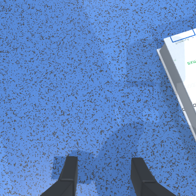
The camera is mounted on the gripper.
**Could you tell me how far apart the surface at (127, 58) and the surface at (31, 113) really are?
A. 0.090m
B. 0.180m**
A.

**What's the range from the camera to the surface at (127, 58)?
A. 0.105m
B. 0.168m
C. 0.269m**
B.

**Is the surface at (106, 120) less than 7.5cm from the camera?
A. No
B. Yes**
A.

